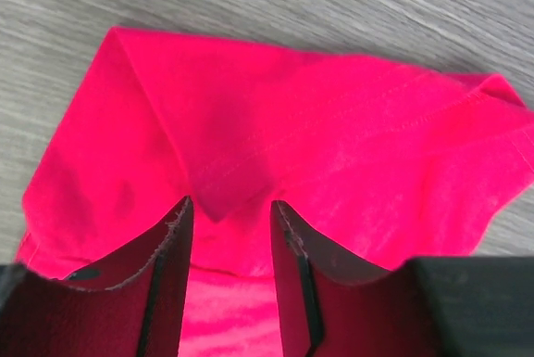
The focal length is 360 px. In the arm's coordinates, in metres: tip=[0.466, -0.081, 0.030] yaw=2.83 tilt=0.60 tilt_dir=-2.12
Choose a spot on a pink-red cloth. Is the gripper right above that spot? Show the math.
Pink-red cloth: at (399, 157)
Going straight down, the gripper lands at: (231, 200)
Offset right in the picture: about 0.077 m
Offset up in the picture: about 0.016 m
Picture right, in the arm's axes = (cos(yaw), sin(yaw)) = (cos(2.83), sin(2.83)) = (-0.952, 0.307)
Picture up, in the arm's axes = (-sin(yaw), cos(yaw)) = (-0.307, -0.952)
Move = offset right * picture right + offset up * picture up = 0.077 * (-0.952, 0.307) + 0.016 * (-0.307, -0.952) = (-0.078, 0.008) m
Target = tip + move = (0.466, -0.081) + (-0.078, 0.008) = (0.388, -0.073) m
Length of the move = sqrt((-0.078)^2 + 0.008^2) = 0.078 m
Lined up (within 0.02 m)? 0.078 >= 0.02, so no
